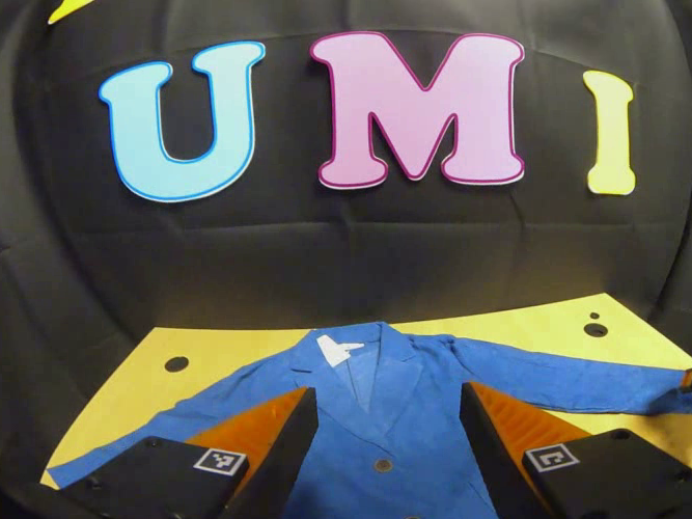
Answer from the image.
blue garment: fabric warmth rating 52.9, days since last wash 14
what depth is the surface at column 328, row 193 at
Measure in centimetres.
51.1
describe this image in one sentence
A wrist or gripper camera view of a blue garment with long sleeves spread on a yellow surface, with two gripper fingers in front and large U, M and I letter cutouts on a black backdrop.
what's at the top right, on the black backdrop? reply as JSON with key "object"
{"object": "yellow letter I cutout"}
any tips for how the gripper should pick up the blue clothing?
Pinch a fold of the fabric gently and lift slowly so it doesn't snag or drag.
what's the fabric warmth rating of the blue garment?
52.9
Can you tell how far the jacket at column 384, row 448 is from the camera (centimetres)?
31.6
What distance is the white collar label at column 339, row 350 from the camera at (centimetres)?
53.5
